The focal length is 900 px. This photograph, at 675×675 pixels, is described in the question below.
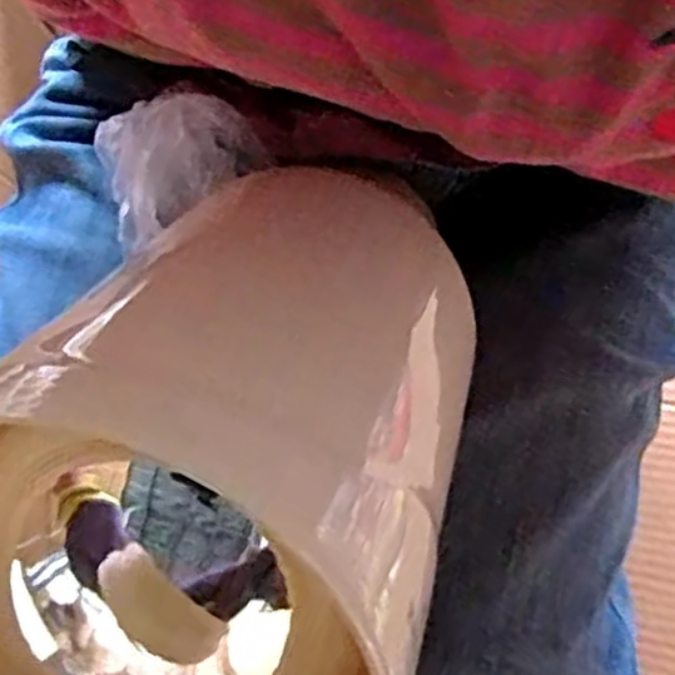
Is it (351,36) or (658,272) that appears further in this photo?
(658,272)

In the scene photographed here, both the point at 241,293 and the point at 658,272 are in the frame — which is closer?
the point at 241,293

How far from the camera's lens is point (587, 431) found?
0.38 m

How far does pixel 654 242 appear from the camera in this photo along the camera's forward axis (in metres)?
0.42

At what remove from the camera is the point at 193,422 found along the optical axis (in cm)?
24.0

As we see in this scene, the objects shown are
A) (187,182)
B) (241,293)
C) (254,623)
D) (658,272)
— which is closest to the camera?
(254,623)

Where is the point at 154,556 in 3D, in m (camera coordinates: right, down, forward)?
(-0.046, 0.055, 0.236)

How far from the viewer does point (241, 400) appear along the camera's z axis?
0.806 ft

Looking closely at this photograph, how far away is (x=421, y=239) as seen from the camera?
0.34 m

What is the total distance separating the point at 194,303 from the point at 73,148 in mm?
184

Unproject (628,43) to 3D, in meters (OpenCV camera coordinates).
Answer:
(0.077, -0.078, 0.231)

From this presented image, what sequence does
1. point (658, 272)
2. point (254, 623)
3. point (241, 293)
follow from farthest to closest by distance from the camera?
1. point (658, 272)
2. point (241, 293)
3. point (254, 623)

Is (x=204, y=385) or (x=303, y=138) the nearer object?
(x=204, y=385)

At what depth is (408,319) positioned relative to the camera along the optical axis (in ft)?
0.99

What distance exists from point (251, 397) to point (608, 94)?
130mm

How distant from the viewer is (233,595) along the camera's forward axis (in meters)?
0.23

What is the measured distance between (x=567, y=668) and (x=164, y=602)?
0.604ft

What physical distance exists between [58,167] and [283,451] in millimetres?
245

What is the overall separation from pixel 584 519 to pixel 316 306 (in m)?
0.15

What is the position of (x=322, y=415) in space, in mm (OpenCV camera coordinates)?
(-4, 21, 255)

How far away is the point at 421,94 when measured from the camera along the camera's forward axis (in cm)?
25.8

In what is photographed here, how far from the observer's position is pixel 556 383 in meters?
0.38

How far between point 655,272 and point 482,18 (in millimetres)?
229
